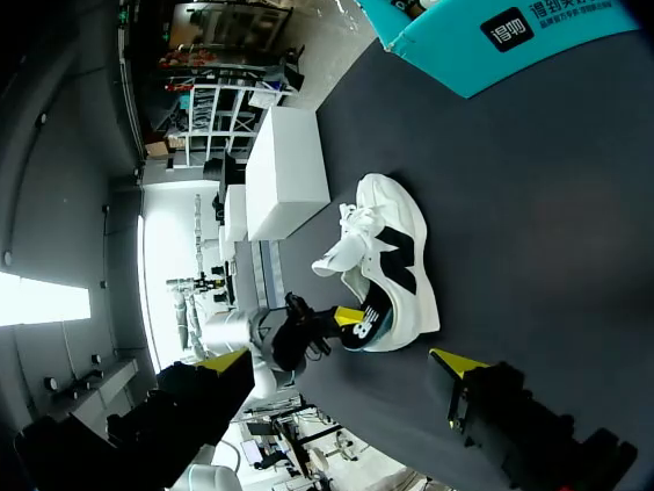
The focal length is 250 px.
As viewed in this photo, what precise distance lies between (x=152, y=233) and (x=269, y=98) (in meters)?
3.398

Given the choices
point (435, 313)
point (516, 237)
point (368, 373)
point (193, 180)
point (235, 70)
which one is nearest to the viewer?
point (516, 237)

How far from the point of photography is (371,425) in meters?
0.491

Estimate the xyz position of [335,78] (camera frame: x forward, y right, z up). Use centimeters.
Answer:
(197.0, 5.8, 163.4)

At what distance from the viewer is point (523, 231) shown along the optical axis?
0.219m

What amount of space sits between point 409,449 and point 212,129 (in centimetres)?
448.4

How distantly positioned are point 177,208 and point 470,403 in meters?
5.310

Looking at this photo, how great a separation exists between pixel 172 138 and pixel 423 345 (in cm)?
489.1

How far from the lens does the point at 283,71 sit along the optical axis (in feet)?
8.571

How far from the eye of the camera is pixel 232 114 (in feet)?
11.488

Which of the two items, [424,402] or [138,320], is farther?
[138,320]

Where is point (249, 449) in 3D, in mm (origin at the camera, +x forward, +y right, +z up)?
(3656, -1757, -4304)

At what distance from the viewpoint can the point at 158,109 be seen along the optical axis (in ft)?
7.753

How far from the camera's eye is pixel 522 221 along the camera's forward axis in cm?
22.0

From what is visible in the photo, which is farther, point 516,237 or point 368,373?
point 368,373

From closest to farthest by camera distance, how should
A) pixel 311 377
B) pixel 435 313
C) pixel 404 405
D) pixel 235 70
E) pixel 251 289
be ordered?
pixel 435 313
pixel 404 405
pixel 311 377
pixel 251 289
pixel 235 70

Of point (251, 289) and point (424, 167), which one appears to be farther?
point (251, 289)

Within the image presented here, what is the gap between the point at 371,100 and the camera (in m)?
0.446

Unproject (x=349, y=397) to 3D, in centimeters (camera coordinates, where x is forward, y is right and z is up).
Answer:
(58.1, 5.9, -42.1)

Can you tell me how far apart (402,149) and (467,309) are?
28.3 cm

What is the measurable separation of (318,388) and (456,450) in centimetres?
58.8

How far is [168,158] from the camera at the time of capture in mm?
4203

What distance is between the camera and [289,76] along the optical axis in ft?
8.574
